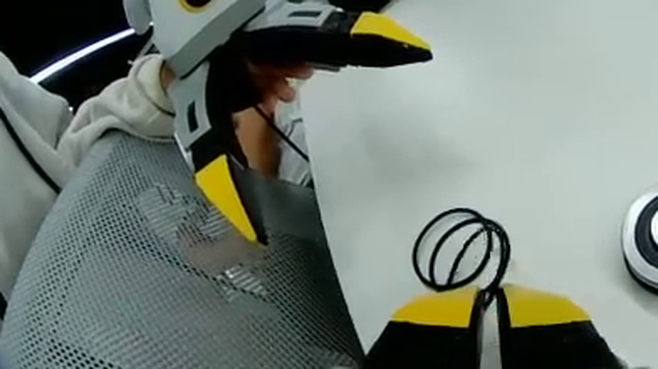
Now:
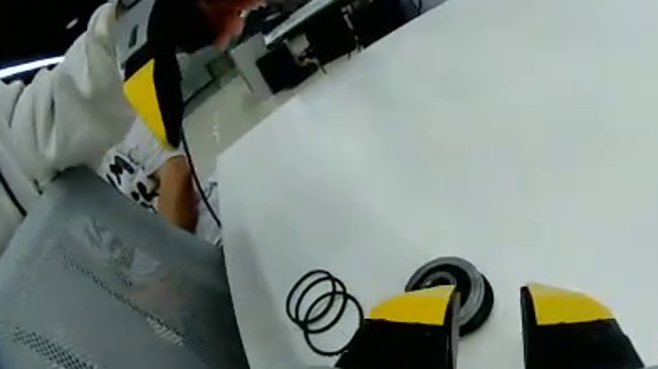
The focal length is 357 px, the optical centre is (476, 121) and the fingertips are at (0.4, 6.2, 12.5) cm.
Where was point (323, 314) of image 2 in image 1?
[469, 263]
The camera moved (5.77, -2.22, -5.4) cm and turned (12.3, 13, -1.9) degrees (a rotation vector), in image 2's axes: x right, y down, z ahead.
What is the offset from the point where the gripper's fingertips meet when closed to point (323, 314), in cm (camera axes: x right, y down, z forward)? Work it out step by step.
Match in image 1: (469, 263)
Lens distortion: too large to triangulate
Estimated depth ≈ 18.2 cm
Right of the camera ≈ -9.5 cm
Down from the camera ≈ 11.9 cm
From the fingertips = (right, down, depth) - fingertips = (-9.5, 11.9, 18.2) - (0.4, 6.2, 12.5) = (-9.9, 5.7, 5.7) cm
Between the fingers? no
